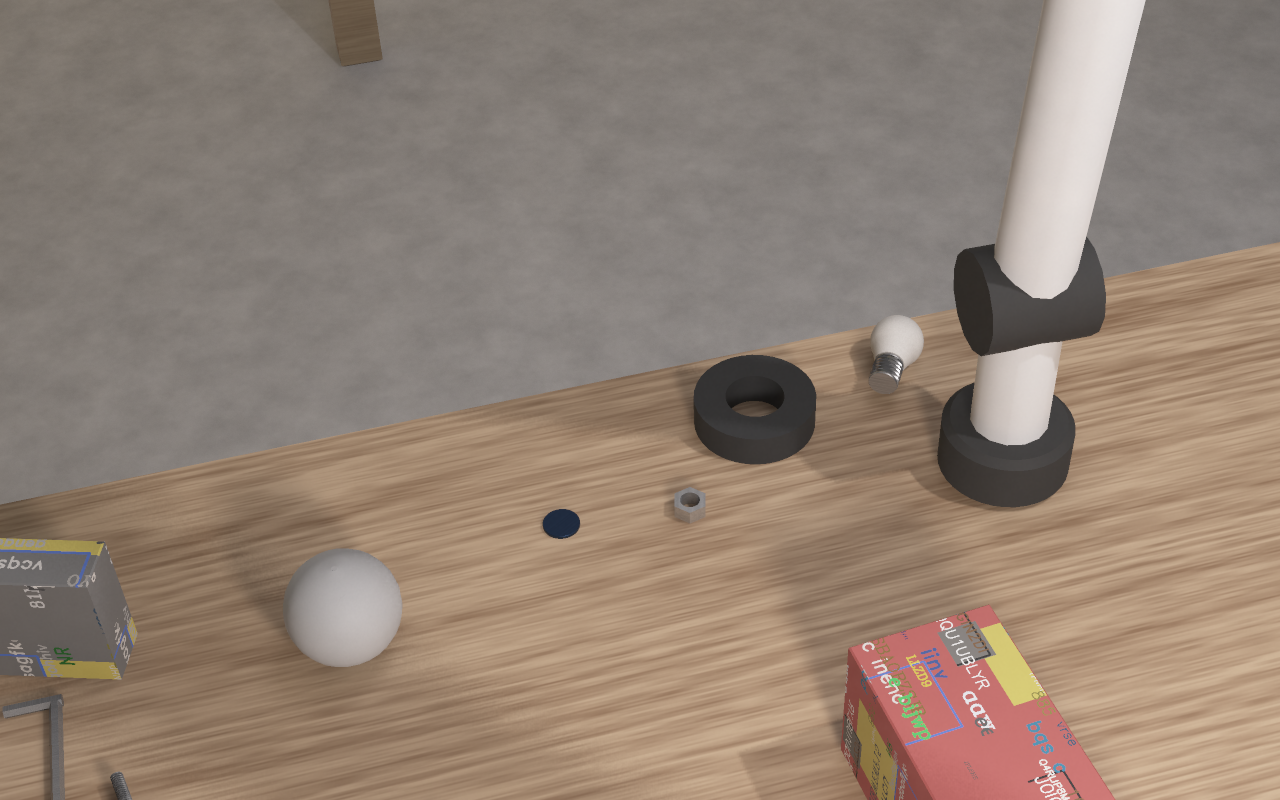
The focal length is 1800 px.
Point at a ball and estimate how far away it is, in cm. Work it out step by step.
Position in the image: (342, 607)
Opposite edges: (283, 607), (401, 607)
Size in pixels = 401 − 283 = 118 px
True size ≈ 5.5 cm
Distance = focal length × true size / size in pixels = 1800 × 5.5 / 118 = 83.9 cm
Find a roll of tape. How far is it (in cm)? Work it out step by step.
Position in the image: (750, 431)
Opposite edges: (694, 410), (815, 410)
Size in pixels = 815 − 694 = 121 px
True size ≈ 6.5 cm
Distance = focal length × true size / size in pixels = 1800 × 6.5 / 121 = 96.7 cm
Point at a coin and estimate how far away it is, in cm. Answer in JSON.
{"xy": [561, 523], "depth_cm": 93.6}
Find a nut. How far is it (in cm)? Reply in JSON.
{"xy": [689, 498], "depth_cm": 94.3}
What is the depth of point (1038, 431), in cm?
91.9
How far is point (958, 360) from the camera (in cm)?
101.9
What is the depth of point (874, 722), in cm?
77.0
